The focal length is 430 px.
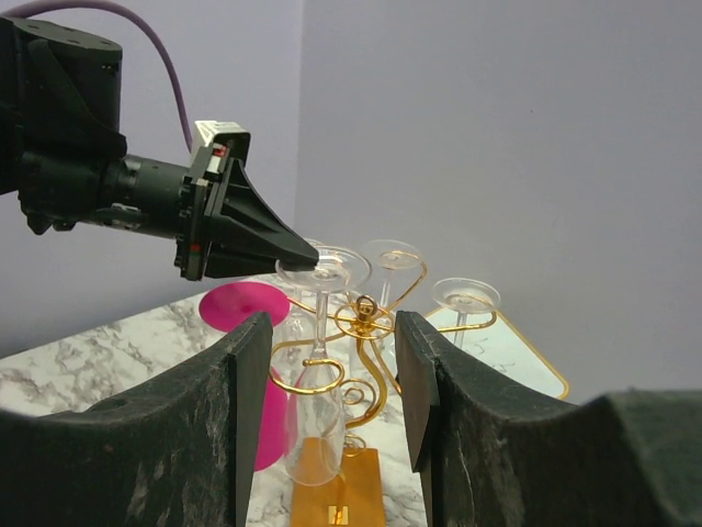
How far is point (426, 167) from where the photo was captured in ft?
2.871

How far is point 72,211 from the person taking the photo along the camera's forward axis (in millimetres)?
294

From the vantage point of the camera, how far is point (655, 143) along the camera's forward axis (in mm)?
610

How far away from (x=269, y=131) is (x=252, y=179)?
0.121 meters

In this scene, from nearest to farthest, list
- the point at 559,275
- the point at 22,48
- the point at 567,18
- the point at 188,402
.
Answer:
the point at 188,402, the point at 22,48, the point at 567,18, the point at 559,275

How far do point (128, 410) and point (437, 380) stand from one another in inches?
2.18

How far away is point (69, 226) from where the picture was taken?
0.309m

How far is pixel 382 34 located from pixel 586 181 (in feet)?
1.595

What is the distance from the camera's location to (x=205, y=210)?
0.289 metres

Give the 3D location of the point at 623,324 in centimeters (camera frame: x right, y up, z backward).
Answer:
(44.3, -9.6, -70.1)

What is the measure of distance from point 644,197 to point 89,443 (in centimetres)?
75.9

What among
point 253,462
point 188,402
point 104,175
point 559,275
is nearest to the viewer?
point 188,402

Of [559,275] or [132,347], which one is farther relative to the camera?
[132,347]

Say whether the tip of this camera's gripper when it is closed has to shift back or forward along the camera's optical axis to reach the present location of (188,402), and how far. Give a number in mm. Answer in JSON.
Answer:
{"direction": "back", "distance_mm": 75}

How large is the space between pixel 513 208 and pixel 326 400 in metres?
0.597

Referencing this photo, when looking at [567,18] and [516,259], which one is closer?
[567,18]

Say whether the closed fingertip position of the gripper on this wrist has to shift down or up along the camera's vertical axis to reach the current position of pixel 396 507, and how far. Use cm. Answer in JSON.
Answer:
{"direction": "down", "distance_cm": 31.1}

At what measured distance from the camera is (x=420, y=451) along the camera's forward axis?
101 mm

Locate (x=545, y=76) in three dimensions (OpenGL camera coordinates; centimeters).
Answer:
(30.7, 30.2, -68.2)

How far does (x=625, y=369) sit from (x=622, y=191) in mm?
297

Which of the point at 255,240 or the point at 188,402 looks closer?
the point at 188,402

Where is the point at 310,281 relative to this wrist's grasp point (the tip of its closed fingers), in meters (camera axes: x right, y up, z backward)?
(-0.023, 0.007, -0.157)

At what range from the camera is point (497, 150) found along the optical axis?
0.767 meters

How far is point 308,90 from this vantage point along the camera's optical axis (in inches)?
40.56

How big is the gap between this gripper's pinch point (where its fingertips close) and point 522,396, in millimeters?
84

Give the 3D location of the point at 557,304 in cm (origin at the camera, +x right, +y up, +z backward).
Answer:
(36.5, -7.0, -76.7)

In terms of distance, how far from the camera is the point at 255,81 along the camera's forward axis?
947 mm
